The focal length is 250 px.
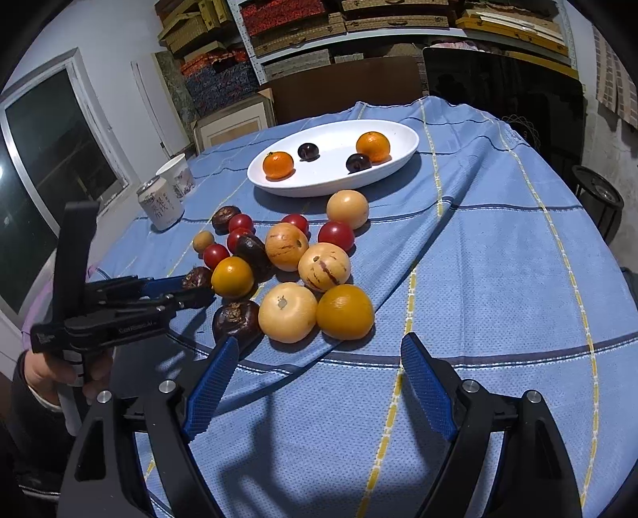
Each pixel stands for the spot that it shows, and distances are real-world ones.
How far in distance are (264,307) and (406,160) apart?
0.230m

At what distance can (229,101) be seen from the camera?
1291 mm

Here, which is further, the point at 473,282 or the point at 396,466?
the point at 473,282

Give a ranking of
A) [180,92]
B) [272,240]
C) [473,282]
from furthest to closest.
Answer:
[180,92], [272,240], [473,282]

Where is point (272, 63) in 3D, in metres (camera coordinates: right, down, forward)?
(-0.282, -1.221, 1.034)

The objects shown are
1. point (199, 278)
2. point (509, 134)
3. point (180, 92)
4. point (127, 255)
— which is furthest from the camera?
point (180, 92)

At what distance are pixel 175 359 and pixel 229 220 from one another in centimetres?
18.0

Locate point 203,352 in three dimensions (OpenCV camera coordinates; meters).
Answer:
(-0.102, 0.071, 0.190)

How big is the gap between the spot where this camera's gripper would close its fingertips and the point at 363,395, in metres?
0.049

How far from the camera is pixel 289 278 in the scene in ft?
0.732

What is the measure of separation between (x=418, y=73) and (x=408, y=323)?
133.8 cm

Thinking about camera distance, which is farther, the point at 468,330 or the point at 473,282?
the point at 473,282

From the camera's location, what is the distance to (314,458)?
0.385ft

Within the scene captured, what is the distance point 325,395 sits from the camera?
0.475ft

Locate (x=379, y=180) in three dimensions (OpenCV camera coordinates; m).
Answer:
(0.068, -0.106, 0.265)

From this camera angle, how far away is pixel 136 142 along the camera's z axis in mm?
1034

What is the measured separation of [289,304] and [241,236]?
0.094m

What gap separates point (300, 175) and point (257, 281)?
0.628ft

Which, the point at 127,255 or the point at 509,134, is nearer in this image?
the point at 509,134

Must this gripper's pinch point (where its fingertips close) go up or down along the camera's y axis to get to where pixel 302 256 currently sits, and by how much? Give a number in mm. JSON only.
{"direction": "up", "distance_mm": 49}

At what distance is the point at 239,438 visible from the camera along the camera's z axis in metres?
0.133

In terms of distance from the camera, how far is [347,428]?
0.414 feet

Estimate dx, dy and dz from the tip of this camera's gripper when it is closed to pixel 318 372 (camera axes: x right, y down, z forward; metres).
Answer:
(-0.003, 0.032, 0.028)

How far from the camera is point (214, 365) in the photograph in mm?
85

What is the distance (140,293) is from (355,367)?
0.219 m

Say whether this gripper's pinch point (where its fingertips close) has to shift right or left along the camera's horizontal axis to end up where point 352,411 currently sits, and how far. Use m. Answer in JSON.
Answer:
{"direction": "right", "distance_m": 0.019}

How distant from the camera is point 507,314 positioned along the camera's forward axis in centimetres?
14.0
